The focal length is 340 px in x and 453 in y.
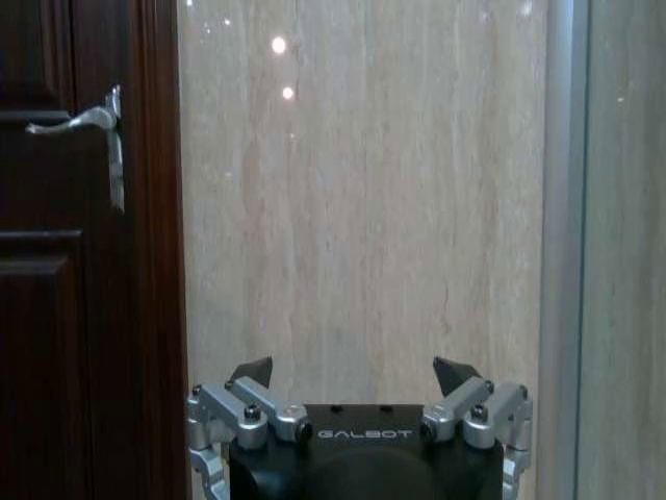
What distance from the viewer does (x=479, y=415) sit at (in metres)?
0.135

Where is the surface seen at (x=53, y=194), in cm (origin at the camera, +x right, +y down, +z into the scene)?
(-44.3, -7.1, 51.8)

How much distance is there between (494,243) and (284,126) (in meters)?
0.330

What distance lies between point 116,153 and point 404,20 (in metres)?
0.450

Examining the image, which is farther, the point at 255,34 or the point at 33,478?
the point at 33,478

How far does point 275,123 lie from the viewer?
45.2cm

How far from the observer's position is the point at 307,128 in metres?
0.457

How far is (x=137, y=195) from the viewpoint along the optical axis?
1.380ft

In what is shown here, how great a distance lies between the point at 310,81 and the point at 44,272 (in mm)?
475

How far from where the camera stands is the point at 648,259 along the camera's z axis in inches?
20.52

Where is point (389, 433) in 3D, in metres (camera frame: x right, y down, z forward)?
(0.020, 0.052, 0.130)

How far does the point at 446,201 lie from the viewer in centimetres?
48.5

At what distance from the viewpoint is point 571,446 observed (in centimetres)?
47.9

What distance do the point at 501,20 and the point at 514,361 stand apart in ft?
1.241

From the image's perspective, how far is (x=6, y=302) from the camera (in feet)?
1.705

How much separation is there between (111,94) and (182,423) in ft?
1.274

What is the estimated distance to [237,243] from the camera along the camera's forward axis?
17.90 inches

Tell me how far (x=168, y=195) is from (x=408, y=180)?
320 mm

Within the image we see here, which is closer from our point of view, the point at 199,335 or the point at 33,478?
the point at 199,335

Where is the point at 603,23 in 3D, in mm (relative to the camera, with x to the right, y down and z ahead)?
(358, -234, 450)

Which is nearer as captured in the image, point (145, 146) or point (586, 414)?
point (145, 146)
